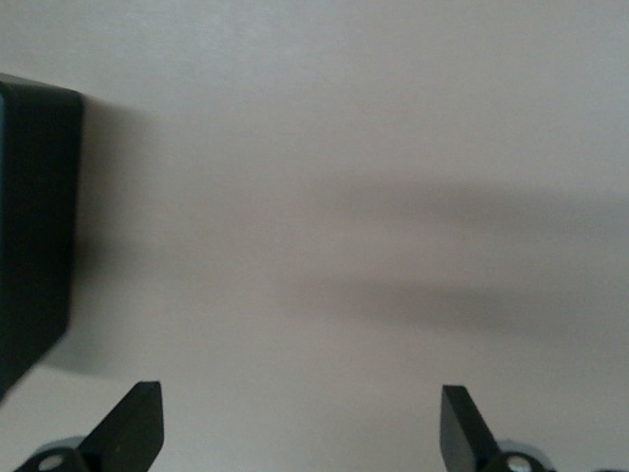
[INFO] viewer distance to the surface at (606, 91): 33.2 centimeters.
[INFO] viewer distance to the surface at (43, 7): 36.4 centimeters.
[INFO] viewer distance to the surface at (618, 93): 33.2 centimeters.
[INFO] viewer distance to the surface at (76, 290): 42.6 centimeters.
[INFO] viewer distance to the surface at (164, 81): 36.8 centimeters.
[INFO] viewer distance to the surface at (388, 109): 35.4 centimeters.
